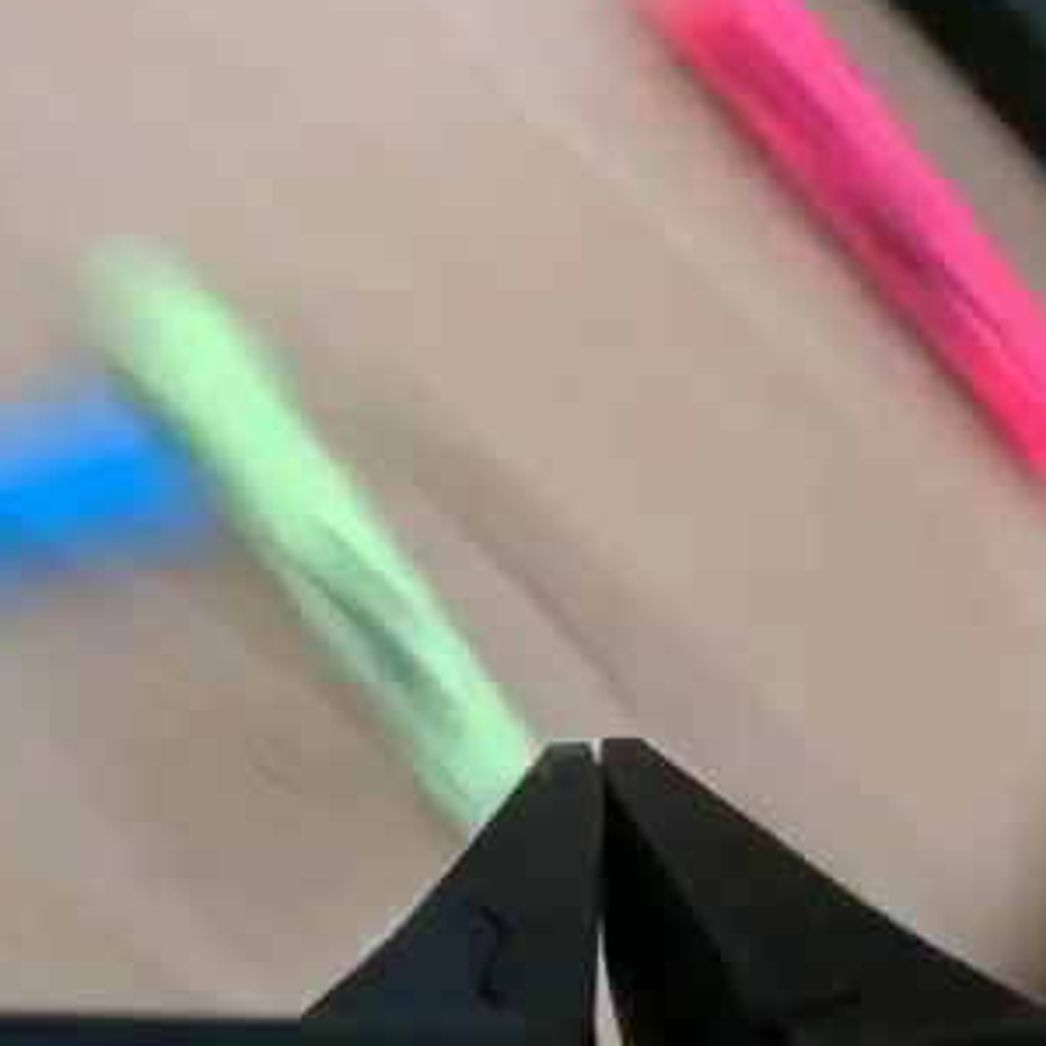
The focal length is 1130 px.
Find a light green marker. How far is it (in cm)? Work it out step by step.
Position in the image: (201, 369)
Endpoints: (267, 561), (361, 493)
Apparent size = √((361 - 267)² + (561 - 493)²) = 116 px
Actual size ≈ 1.7 cm
Distance = focal length · actual size / apparent size = 1130 · 1.7 / 116 = 16.6 cm
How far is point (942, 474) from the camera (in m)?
0.20
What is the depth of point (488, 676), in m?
0.17
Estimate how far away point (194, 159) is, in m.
0.16
